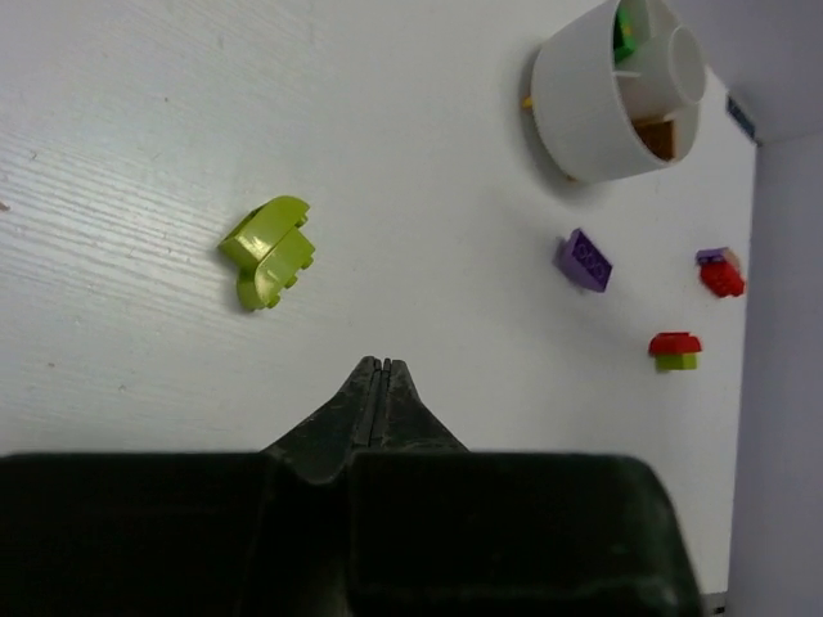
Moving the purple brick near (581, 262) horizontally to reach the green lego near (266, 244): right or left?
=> Left.
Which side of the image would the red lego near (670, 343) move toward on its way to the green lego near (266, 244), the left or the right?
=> Left.
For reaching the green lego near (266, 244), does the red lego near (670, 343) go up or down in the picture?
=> Up.
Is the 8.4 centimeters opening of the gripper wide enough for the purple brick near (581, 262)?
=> Yes.
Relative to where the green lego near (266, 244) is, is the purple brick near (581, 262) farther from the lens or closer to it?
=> Farther.
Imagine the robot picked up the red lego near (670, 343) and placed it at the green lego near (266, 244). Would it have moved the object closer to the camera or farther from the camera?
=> Closer.
